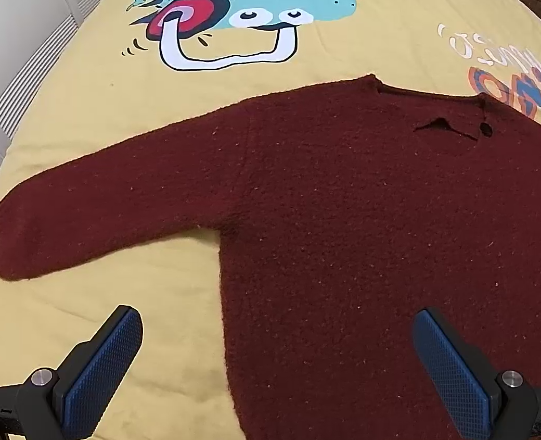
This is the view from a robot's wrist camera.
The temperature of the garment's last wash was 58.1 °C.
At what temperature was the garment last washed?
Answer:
It was last washed at 58.1 °C.
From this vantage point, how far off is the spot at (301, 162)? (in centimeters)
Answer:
35.2 cm
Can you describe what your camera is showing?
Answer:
A dark red long-sleeved top is spread out on a yellow cloth with cartoon prints, with my two gripper fingers showing at the lower left and lower right.
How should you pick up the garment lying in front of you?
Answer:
I should pinch a fold of the fabric gently and lift slowly so that it doesn't snag or stretch.
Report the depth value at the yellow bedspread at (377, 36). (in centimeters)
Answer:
48.2 cm
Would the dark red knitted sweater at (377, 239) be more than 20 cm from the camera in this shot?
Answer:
yes
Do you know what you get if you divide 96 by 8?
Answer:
Dividing 96 by 8 gives 12.
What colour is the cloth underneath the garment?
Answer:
Pale yellow
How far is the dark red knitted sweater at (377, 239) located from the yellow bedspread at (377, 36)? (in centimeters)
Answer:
39.6 cm
